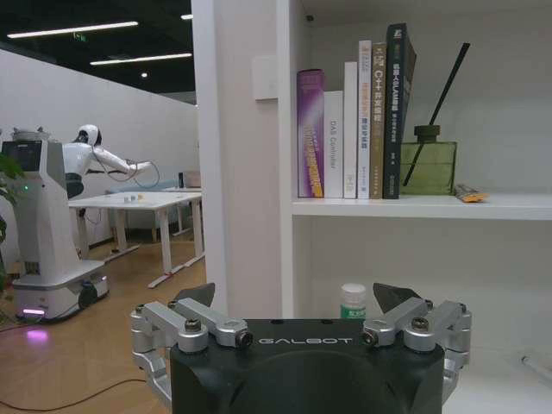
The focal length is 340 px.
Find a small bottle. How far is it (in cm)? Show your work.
Pixel: (354, 292)
Opposite edges: (341, 300), (365, 300)
Span in pixels = 365 - 341 = 24 px
Real span ≈ 3.7 cm
Depth = focal length × real span / span in pixels = 340 × 3.7 / 24 = 52.4 cm
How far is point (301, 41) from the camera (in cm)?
57.2
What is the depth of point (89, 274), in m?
2.589
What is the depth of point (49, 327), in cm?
233.2
